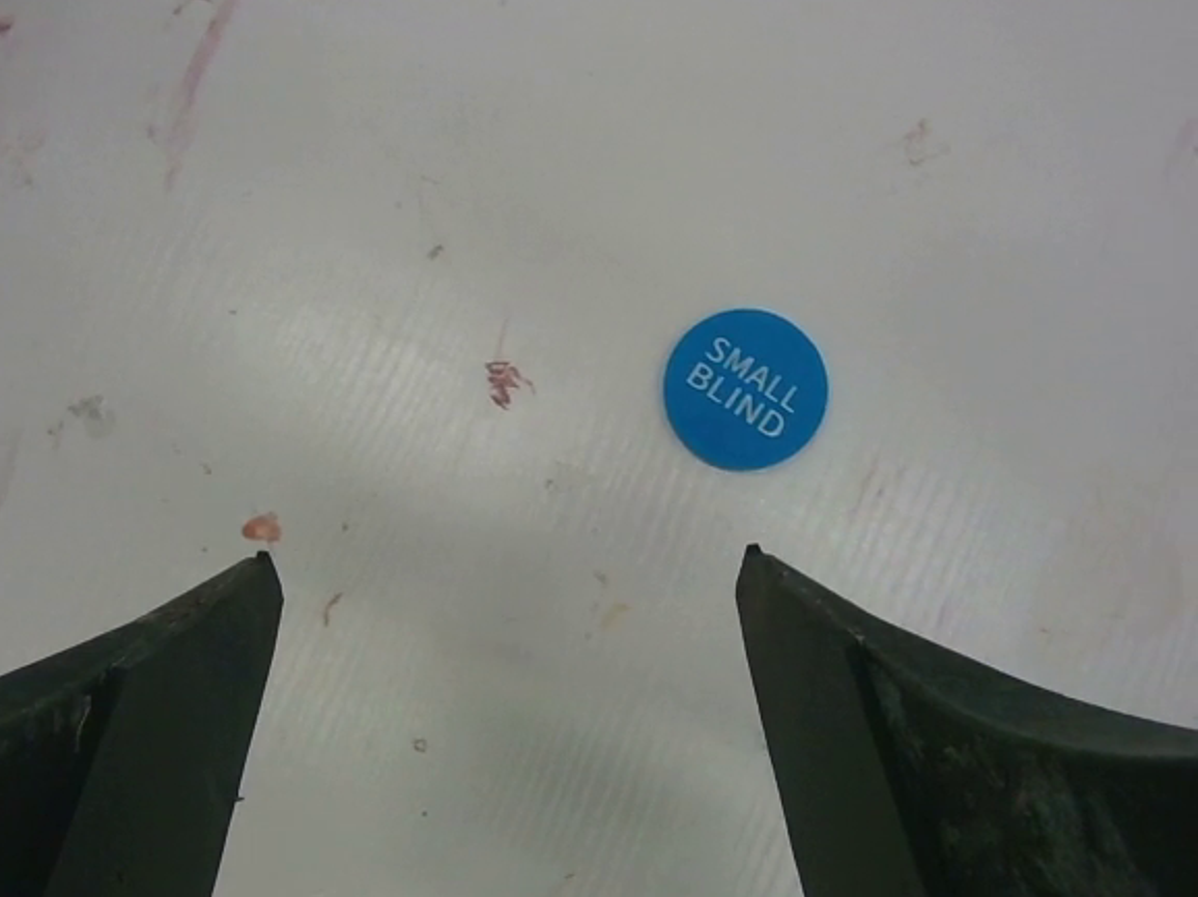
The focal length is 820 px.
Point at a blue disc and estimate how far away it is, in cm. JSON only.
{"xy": [745, 378], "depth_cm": 25.2}
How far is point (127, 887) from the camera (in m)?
0.094
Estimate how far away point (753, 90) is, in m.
0.262
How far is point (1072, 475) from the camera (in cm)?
24.2
